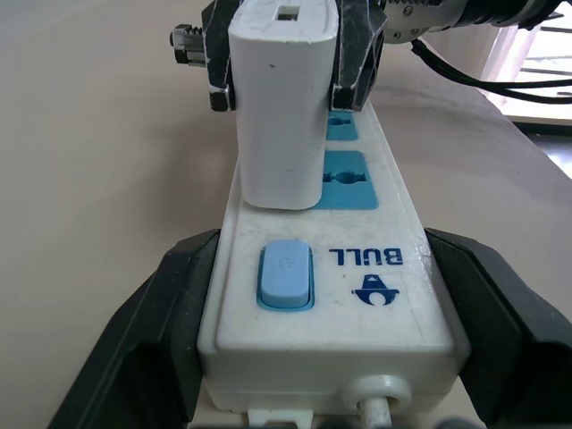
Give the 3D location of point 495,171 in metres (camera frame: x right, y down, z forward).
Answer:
(0.121, -0.026, 0.202)

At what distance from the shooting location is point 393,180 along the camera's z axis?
4.64 inches

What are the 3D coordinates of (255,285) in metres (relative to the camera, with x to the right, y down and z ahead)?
(-0.007, 0.016, 0.083)

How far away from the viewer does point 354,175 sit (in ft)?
0.389

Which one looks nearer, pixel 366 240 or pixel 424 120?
pixel 366 240

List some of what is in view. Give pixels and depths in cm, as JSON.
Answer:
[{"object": "white charger", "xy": [281, 106], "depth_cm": 7.8}, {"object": "power strip", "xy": [357, 294], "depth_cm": 8.0}]

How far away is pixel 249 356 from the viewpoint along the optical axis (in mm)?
72

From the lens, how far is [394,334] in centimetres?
7.3

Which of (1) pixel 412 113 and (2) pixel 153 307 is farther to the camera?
(1) pixel 412 113

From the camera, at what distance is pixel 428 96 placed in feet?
0.914

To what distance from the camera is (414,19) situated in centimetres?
19.9

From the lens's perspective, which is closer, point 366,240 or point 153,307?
point 153,307

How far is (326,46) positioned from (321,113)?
0.015 meters

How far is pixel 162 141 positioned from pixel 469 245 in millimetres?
171

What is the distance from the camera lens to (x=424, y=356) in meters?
0.071

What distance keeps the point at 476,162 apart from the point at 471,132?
3.9 centimetres

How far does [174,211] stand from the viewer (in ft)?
0.516

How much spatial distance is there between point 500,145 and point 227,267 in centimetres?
21.4
